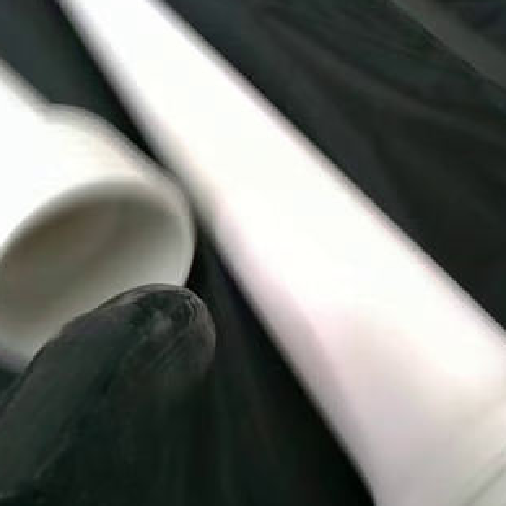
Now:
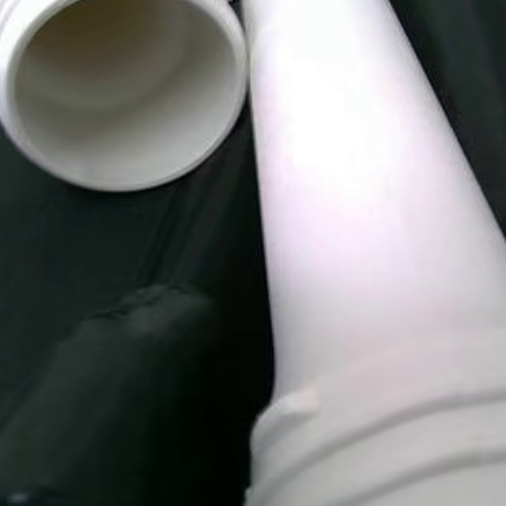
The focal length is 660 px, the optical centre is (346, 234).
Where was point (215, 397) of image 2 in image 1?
on the gripper
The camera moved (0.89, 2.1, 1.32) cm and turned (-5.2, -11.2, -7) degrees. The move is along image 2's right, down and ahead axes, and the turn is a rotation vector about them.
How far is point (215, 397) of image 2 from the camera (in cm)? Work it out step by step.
In image 1: it moves with the camera, so can't triangulate
Depth ≈ 8.3 cm
